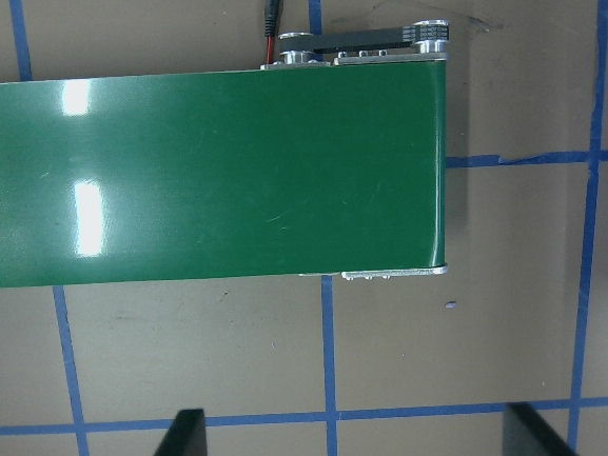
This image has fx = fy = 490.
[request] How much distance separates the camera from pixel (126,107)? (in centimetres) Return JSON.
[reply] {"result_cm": 35.3}
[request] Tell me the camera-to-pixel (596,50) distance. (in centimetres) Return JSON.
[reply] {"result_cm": 40.4}
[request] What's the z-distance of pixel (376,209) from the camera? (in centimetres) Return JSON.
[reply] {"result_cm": 36.3}
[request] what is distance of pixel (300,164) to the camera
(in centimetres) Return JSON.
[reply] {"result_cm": 35.8}
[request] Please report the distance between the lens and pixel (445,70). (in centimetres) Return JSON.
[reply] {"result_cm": 34.6}
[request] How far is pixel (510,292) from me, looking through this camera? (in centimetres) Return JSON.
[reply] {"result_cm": 44.7}
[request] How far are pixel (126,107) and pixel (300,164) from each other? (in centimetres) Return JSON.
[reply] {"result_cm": 13.1}
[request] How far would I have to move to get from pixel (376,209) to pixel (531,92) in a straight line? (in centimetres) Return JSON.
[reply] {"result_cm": 18.0}
